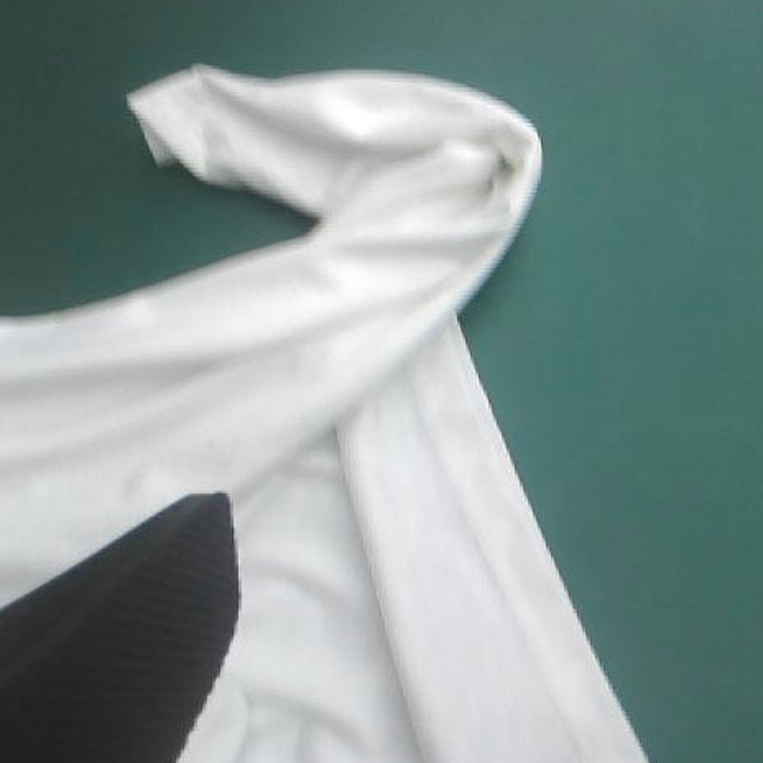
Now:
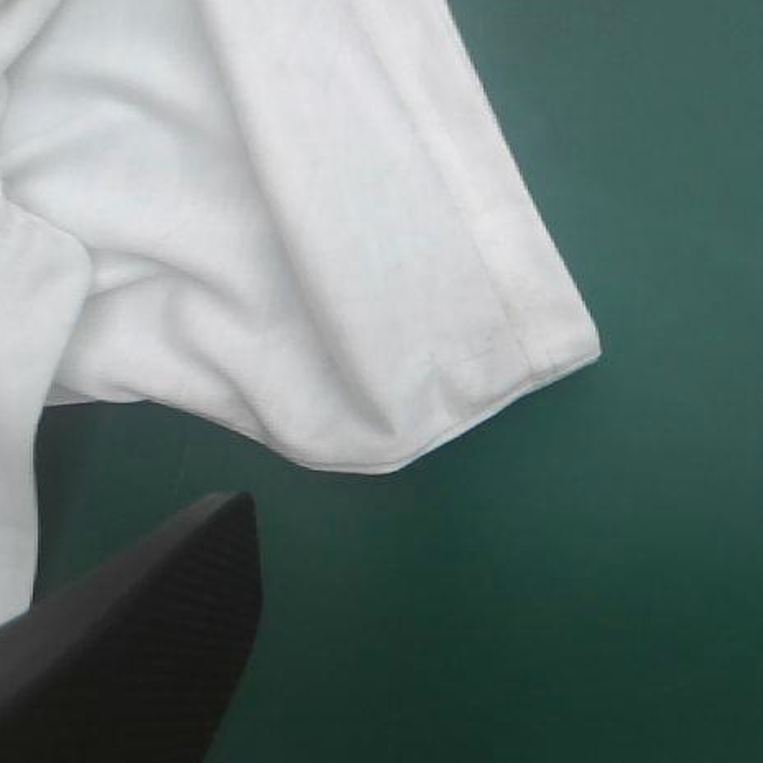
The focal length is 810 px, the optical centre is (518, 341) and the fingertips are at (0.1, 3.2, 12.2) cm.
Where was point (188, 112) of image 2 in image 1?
[336, 592]
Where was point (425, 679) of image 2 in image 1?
out of view
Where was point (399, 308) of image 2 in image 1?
[490, 750]
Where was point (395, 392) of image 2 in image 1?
out of view
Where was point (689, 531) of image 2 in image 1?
out of view
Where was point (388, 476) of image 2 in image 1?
out of view
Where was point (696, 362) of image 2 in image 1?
out of view
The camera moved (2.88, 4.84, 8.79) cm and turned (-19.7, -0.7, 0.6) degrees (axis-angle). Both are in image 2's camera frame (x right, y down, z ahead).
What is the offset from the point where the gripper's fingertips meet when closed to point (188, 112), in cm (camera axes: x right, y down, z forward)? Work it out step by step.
Match in image 1: (336, 592)
Lens distortion: small
With the camera's turn undone = (336, 592) rotated by (19.7, 0.7, -0.6) degrees = (355, 307)
Parallax in y = 307 − 112 = 195 px
Pixels from centre = 307 − 341 = -34 px
Depth = (focal length × move down − pixels from centre × move ahead) / parallax = (810 × 4.84 − (-34) × 8.79) / 195 = (3920.4 − (-298.86)) / 195 = 4219.26 / 195 = 21.6 cm
Right of the camera = (x − centre x) × depth / focal length = (188 − 518) × 21.6 / 810 = -8.8 cm
Down from the camera = (y − centre y) × depth / focal length = (112 − 341) × 21.6 / 810 = -6.1 cm
Offset = (right, down, depth) − fingertips = (-8.8, -6.1, 21.6) − (0.1, 3.2, 12.2) = (-8.9, -9.3, 9.4) cm
Between the fingers? no
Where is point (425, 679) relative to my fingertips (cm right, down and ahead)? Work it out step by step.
Match in image 1: out of view, so can't triangulate
Depth ≈ 25.7 cm
Right of the camera = (x − centre x) × depth / focal length = (425 − 518) × 25.7 / 810 = -3.0 cm
Down from the camera = (y − centre y) × depth / focal length = (679 − 341) × 25.7 / 810 = 10.7 cm
Offset = (right, down, depth) − fingertips = (-3.0, 10.7, 25.7) − (0.1, 3.2, 12.2) = (-3.1, 7.5, 13.5) cm
Between the fingers? no
